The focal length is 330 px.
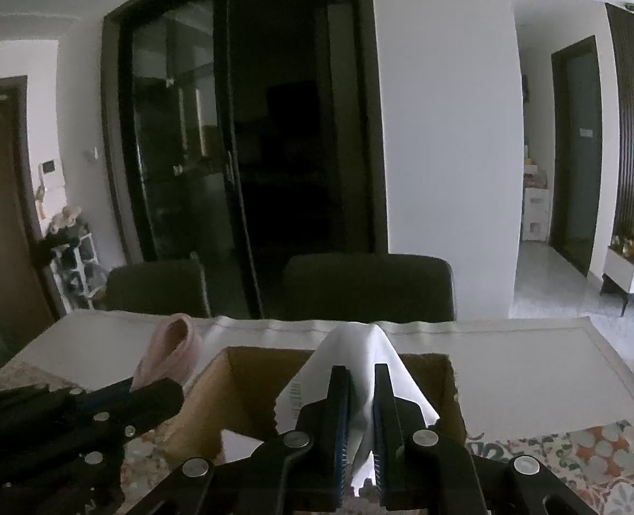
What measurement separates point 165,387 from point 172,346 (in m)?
0.027

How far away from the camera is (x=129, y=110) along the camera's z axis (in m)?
1.611

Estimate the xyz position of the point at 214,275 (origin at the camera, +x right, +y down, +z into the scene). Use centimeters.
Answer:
(-60.1, 9.8, 187.2)

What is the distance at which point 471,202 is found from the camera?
127.1 cm

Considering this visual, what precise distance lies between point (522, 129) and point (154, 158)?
188.1cm

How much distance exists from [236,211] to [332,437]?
1.670 metres

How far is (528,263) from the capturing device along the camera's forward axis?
2.546 meters

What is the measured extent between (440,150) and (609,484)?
1264mm

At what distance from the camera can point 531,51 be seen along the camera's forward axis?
253.3 centimetres

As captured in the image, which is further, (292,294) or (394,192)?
(394,192)

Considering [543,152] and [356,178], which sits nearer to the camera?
[356,178]

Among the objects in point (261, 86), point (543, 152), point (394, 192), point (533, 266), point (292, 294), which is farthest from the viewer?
point (543, 152)

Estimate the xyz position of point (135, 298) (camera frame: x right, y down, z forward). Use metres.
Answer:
(-0.514, 0.103, 0.824)

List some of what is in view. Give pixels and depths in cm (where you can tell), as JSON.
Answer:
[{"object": "band", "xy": [168, 352]}, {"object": "box", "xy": [208, 394], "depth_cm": 29.4}, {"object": "white cloth", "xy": [359, 352], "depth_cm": 11.6}]

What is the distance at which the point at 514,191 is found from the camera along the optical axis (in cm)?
120.5

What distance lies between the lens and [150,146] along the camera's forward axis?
167.7 cm

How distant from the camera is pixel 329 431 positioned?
0.079 metres

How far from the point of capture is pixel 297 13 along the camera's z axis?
1327 millimetres
